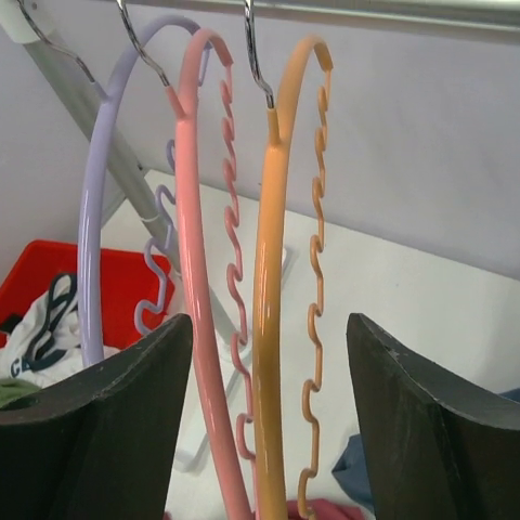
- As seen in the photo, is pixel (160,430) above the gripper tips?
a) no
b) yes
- a
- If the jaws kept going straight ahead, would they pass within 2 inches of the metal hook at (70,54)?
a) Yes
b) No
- b
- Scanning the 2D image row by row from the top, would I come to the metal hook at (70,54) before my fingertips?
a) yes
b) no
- a
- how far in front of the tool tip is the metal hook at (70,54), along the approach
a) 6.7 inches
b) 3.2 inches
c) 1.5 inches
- a
